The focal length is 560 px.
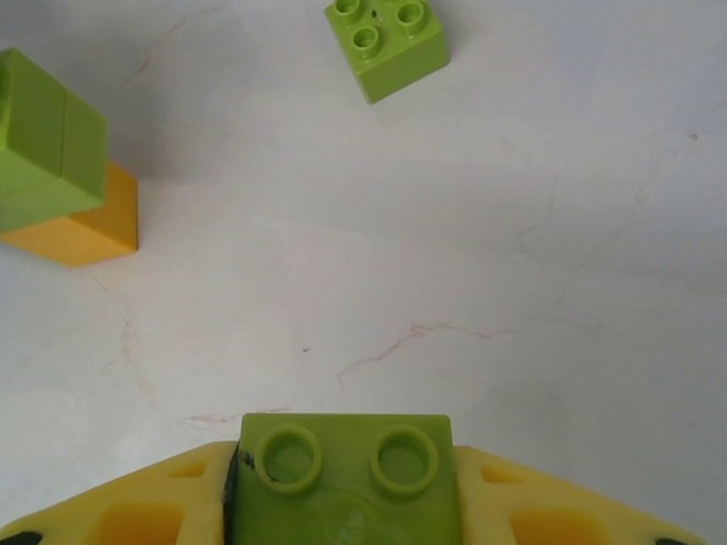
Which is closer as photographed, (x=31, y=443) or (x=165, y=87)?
(x=31, y=443)

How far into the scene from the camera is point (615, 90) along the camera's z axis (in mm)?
180

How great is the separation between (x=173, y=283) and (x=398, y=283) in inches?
3.29

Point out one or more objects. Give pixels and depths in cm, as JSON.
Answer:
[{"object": "green block", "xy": [29, 146], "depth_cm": 14.2}, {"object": "lime-green square brick", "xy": [344, 515], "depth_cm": 7.6}, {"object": "orange brick", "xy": [78, 234], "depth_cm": 19.2}]

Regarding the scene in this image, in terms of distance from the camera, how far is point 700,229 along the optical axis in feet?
0.54

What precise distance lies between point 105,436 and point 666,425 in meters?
0.18

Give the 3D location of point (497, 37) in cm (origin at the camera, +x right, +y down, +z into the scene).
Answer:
(4.6, -8.1, 19.5)

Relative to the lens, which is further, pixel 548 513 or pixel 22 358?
pixel 22 358

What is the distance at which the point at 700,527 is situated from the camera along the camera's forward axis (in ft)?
0.48

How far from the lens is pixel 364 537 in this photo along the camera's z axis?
0.07 meters

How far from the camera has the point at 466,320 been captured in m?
0.17

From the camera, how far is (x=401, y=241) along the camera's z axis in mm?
185

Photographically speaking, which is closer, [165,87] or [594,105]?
[594,105]

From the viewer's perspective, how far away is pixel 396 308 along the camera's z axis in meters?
0.18

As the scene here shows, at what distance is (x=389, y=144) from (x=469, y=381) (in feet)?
0.28

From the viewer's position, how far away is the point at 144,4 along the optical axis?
0.794ft

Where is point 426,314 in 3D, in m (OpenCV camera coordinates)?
(0.020, 0.013, 0.177)

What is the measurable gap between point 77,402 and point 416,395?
12.6 cm
